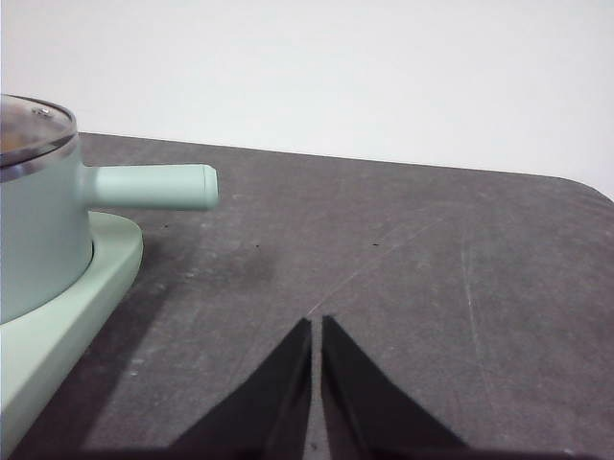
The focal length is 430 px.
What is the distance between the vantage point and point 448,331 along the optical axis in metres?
0.354

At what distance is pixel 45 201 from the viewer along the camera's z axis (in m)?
0.239

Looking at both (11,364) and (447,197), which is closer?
(11,364)

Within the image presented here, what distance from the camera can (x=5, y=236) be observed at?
223 mm

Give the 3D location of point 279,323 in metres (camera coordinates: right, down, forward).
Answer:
(-0.028, 0.076, 0.344)

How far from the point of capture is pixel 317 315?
35.7cm

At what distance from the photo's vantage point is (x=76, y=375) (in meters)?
0.281

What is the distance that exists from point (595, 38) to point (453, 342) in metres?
0.545

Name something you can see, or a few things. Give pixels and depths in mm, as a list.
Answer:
- steamer (34,230): 236 mm
- handle (153,187): 281 mm

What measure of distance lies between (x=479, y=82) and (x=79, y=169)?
1.930 ft

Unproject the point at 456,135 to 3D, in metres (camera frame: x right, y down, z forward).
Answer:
(0.229, -0.150, 0.701)

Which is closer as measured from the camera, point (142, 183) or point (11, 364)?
point (11, 364)

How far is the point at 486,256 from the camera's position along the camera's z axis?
0.471 metres

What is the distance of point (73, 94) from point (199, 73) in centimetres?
21.6

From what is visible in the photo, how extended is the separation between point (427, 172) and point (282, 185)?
0.254 metres

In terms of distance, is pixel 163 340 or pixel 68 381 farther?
pixel 163 340

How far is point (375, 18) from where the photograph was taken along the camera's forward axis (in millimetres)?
631

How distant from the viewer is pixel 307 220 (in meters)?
0.511
